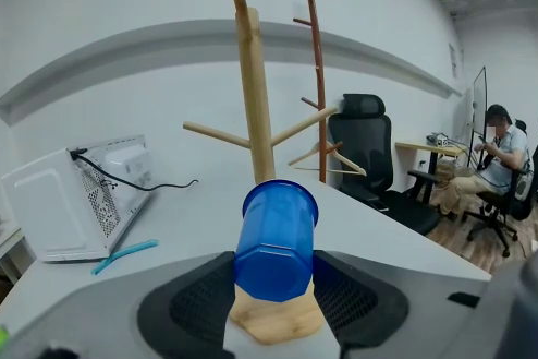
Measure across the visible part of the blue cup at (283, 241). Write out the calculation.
Physical span ≈ 4.5 cm
Edge pixels: (240, 237), (313, 244)
Span in pixels = √((313 − 240)² + (244 − 237)²) = 73 px
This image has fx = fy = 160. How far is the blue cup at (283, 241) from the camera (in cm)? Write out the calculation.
Depth = focal length × physical span / span in pixels = 160 × 4.5 / 73 = 9.9 cm
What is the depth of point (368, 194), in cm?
72.0
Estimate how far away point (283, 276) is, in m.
0.084
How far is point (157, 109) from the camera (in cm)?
69.4
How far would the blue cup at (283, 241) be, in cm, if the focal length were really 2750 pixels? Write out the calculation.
Depth = focal length × physical span / span in pixels = 2750 × 4.5 / 73 = 169.5 cm
